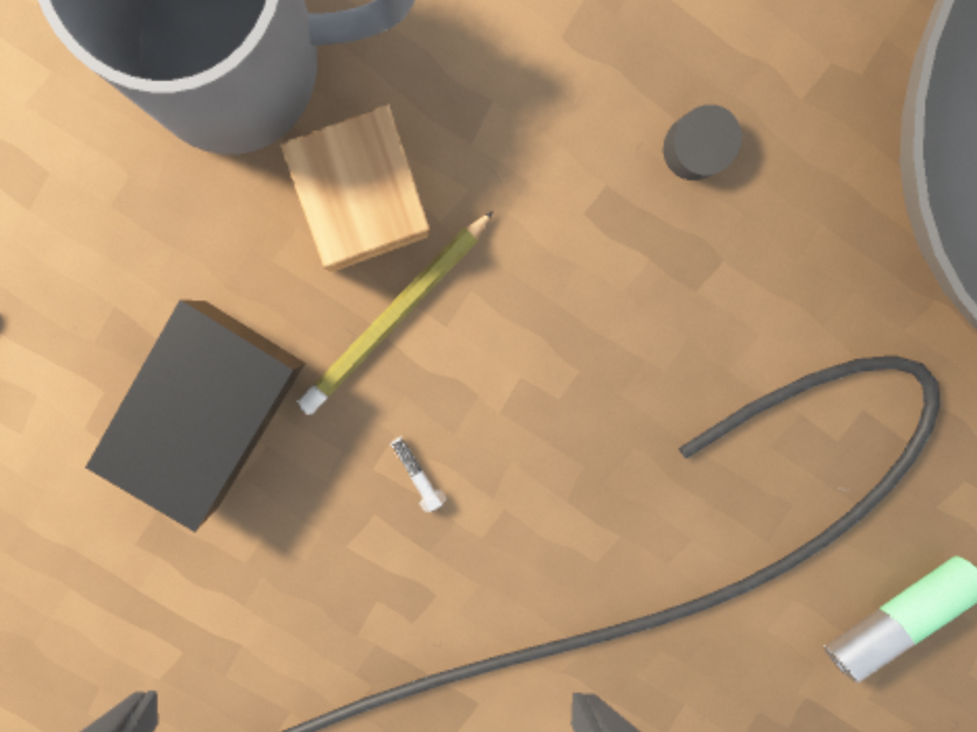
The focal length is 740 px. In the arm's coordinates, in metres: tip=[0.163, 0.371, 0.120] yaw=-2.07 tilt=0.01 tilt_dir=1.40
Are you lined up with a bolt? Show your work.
Bolt: at (417, 477)
Where the gripper would land: (381, 511)
Error right in the image ≈ 0.015 m
Error up in the image ≈ 0.017 m
Image right, in the arm's axes = (cos(yaw), sin(yaw)) = (cos(-2.07), sin(-2.07)) = (-0.479, -0.878)
Image up, in the arm's axes = (-sin(yaw), cos(yaw)) = (0.878, -0.479)
Move = error right · image right + error up · image up = 0.015 · (-0.479, -0.878) + 0.017 · (0.878, -0.479) = (0.008, -0.021) m
Goal = tip + move = (0.163, 0.371) + (0.008, -0.021) = (0.171, 0.350) m
Length of the move = √(0.008² + (-0.021)²) = 0.022 m
Lined up (within 0.02 m)? 0.022 ≥ 0.02, so no
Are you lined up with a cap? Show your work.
Cap: at (702, 142)
Where the gripper would land: (381, 511)
Error right in the image ≈ 0.117 m
Error up in the image ≈ 0.146 m
Image right, in the arm's axes = (cos(yaw), sin(yaw)) = (cos(-2.07), sin(-2.07)) = (-0.479, -0.878)
Image up, in the arm's axes = (-sin(yaw), cos(yaw)) = (0.878, -0.479)
Move = error right · image right + error up · image up = 0.117 · (-0.479, -0.878) + 0.146 · (0.878, -0.479) = (0.072, -0.173) m
Goal = tip + move = (0.163, 0.371) + (0.072, -0.173) = (0.235, 0.198) m
Length of the move = √(0.072² + (-0.173)²) = 0.187 m
Lined up (within 0.02 m)? 0.187 ≥ 0.02, so no
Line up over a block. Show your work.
Block: at (193, 413)
Where the gripper would land: (381, 511)
Error right in the image ≈ -0.067 m
Error up in the image ≈ 0.046 m
Image right, in the arm's axes = (cos(yaw), sin(yaw)) = (cos(-2.07), sin(-2.07)) = (-0.479, -0.878)
Image up, in the arm's axes = (-sin(yaw), cos(yaw)) = (0.878, -0.479)
Move = error right · image right + error up · image up = -0.067 · (-0.479, -0.878) + 0.046 · (0.878, -0.479) = (0.072, 0.037) m
Goal = tip + move = (0.163, 0.371) + (0.072, 0.037) = (0.235, 0.408) m
Length of the move = √(0.072² + 0.037²) = 0.081 m
Already lined up (within 0.02 m)? 0.081 ≥ 0.02, so no
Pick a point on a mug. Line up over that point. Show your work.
Mug: at (206, 21)
Where the gripper would land: (381, 511)
Error right in the image ≈ -0.066 m
Error up in the image ≈ 0.188 m
Image right, in the arm's axes = (cos(yaw), sin(yaw)) = (cos(-2.07), sin(-2.07)) = (-0.479, -0.878)
Image up, in the arm's axes = (-sin(yaw), cos(yaw)) = (0.878, -0.479)
Move = error right · image right + error up · image up = -0.066 · (-0.479, -0.878) + 0.188 · (0.878, -0.479) = (0.197, -0.032) m
Goal = tip + move = (0.163, 0.371) + (0.197, -0.032) = (0.360, 0.339) m
Length of the move = √(0.197² + (-0.032)²) = 0.200 m
Already lined up (within 0.02 m)? 0.200 ≥ 0.02, so no
